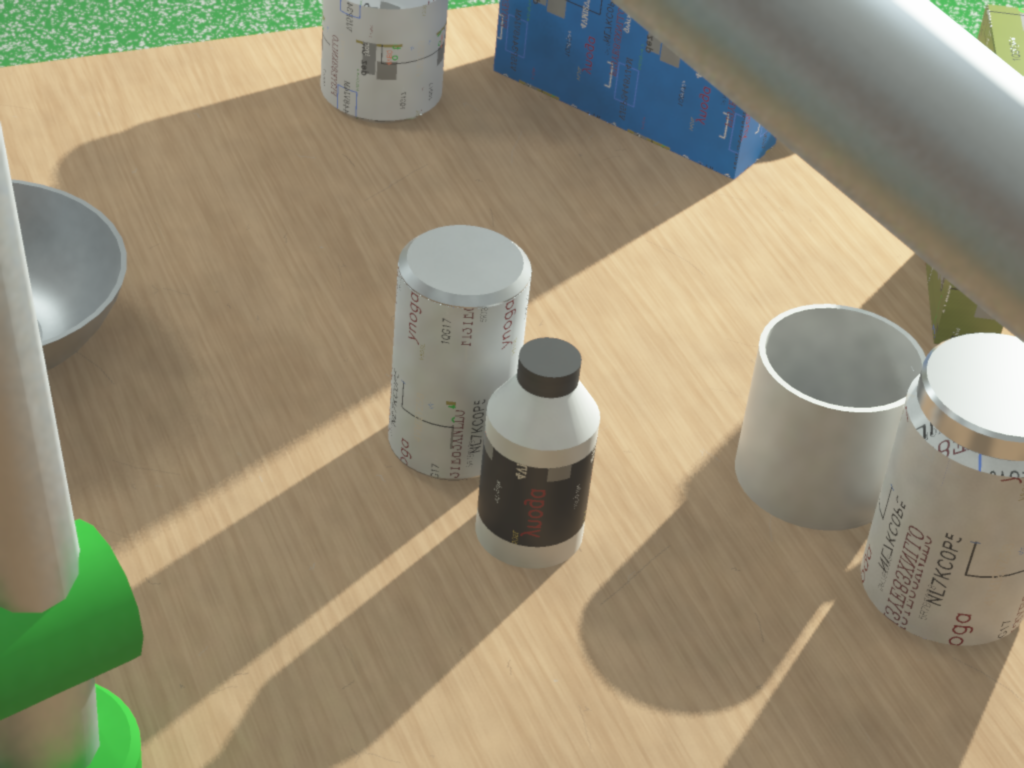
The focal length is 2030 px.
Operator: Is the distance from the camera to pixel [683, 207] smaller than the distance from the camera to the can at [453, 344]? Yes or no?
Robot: No
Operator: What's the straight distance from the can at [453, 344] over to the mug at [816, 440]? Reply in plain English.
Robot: Straight-line distance, the can at [453, 344] to the mug at [816, 440]: 0.189 m.
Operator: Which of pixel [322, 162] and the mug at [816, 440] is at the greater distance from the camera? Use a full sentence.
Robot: Comparing pixel [322, 162] with the mug at [816, 440], the object at greater depth is pixel [322, 162].
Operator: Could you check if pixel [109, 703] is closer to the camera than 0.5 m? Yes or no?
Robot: No
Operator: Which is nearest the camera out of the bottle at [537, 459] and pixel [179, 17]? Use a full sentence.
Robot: When the bottle at [537, 459] and pixel [179, 17] are compared by distance to the camera, the closer is the bottle at [537, 459].
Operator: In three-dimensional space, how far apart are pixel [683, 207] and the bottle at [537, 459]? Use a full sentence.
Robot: The 3D distance between pixel [683, 207] and the bottle at [537, 459] comes to 0.348 m.
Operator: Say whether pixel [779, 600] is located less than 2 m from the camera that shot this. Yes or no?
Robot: Yes
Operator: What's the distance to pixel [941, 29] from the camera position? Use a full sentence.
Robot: Seen from the camera, pixel [941, 29] lies at a depth of 0.477 m.
